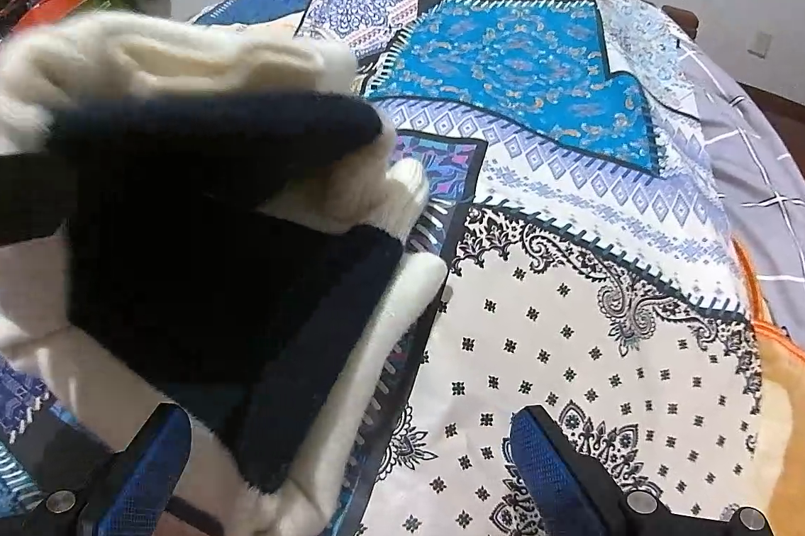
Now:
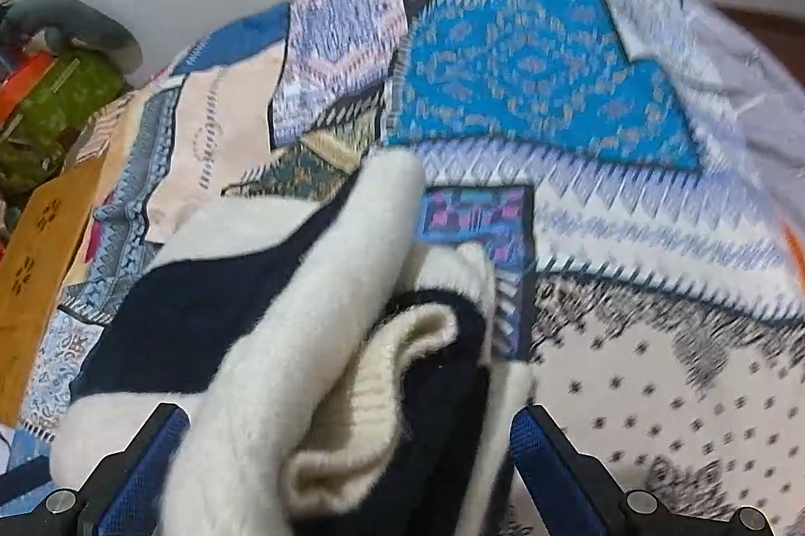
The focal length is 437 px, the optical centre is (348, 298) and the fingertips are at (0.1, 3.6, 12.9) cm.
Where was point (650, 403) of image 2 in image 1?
[567, 344]
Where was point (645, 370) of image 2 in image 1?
[566, 311]
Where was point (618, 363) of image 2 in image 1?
[538, 296]
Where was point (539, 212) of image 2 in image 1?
[487, 163]
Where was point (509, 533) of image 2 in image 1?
[402, 434]
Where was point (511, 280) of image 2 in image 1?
[444, 204]
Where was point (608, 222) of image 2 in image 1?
[554, 188]
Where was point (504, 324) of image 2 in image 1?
[429, 234]
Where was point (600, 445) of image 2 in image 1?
[509, 370]
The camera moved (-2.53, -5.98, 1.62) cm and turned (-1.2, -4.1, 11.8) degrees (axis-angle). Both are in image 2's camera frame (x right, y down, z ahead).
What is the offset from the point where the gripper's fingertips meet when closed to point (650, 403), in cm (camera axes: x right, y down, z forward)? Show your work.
In image 1: (567, 344)
Lens distortion: too large to triangulate
Depth by eye ≈ 18.2 cm
Right of the camera ≈ 15.6 cm
Down from the camera ≈ 5.4 cm
From the fingertips = (right, down, depth) - fingertips = (15.6, 5.4, 18.2) - (0.1, 3.6, 12.9) = (15.5, 1.8, 5.3) cm
Between the fingers? no
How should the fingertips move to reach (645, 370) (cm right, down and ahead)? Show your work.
In image 1: (566, 311)
Lens distortion: too large to triangulate
Depth by eye ≈ 18.6 cm
Right of the camera ≈ 15.4 cm
Down from the camera ≈ 3.7 cm
From the fingertips = (right, down, depth) - fingertips = (15.4, 3.7, 18.6) - (0.1, 3.6, 12.9) = (15.3, 0.1, 5.7) cm
Between the fingers? no
